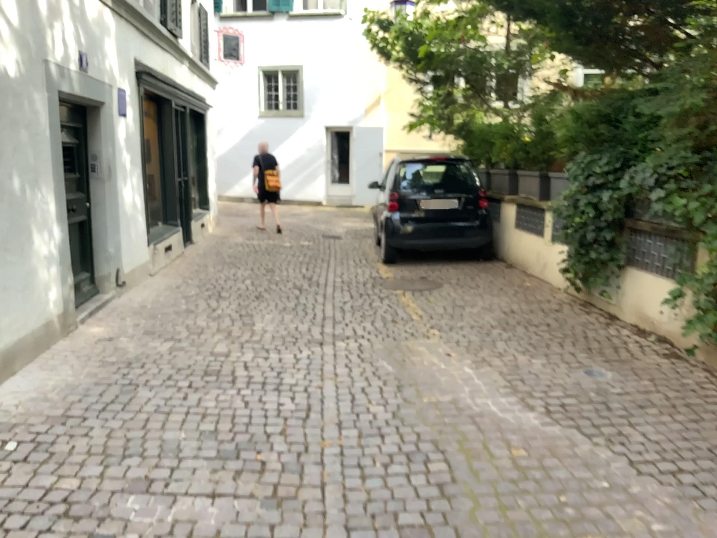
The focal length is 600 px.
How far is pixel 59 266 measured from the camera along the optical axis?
4.62m

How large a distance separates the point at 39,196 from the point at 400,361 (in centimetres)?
284

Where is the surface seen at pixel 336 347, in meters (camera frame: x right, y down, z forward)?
(-0.13, 0.61, 4.72)

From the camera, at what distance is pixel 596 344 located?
15.4ft

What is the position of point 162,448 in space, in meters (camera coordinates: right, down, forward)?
(-0.94, 0.88, 2.97)

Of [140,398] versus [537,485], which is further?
[140,398]

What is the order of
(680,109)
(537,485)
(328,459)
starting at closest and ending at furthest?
1. (537,485)
2. (328,459)
3. (680,109)

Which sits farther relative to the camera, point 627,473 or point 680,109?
point 680,109

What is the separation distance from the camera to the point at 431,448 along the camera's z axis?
9.97 ft

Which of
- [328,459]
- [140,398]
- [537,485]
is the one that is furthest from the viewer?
[140,398]

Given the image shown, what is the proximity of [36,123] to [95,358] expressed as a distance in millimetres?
1703

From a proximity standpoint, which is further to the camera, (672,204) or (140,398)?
(672,204)

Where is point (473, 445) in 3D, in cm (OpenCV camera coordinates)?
(61, 89, 306)

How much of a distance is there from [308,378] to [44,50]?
121 inches

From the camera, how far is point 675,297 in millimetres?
4539

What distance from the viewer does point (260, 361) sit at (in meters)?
4.35

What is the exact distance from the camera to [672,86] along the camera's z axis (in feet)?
14.1

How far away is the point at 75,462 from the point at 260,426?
3.03 feet

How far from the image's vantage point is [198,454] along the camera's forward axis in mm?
2938

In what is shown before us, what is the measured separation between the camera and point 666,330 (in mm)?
4918

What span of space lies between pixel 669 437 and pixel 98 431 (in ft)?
9.72

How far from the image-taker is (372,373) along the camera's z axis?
4160 mm

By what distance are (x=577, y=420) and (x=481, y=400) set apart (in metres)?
0.55
